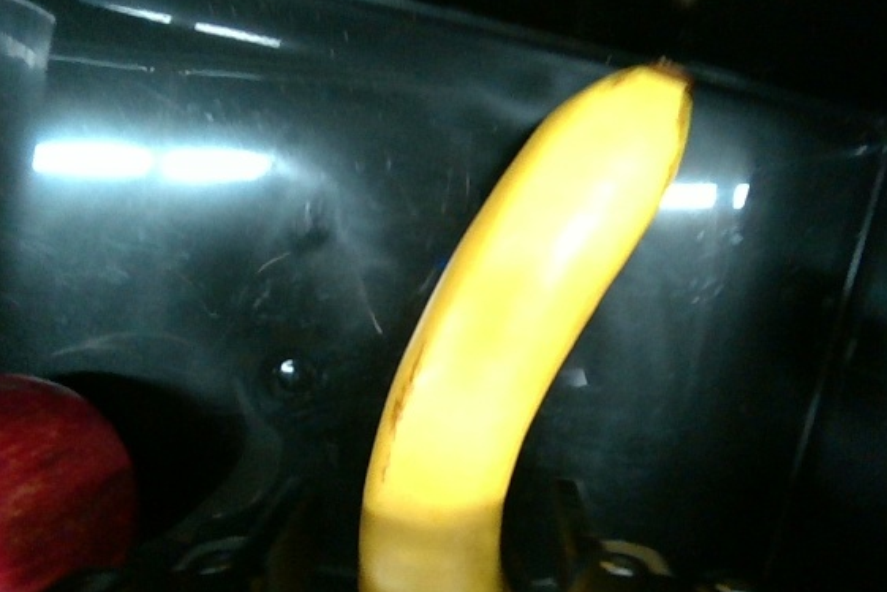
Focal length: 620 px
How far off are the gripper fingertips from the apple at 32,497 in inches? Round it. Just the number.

4

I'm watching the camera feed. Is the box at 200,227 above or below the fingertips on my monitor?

above

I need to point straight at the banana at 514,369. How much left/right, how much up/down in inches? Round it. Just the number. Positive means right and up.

[1, 2]

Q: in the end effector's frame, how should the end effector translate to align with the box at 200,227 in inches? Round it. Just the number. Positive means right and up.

[-3, 3]

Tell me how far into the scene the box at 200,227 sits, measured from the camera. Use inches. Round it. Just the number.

7

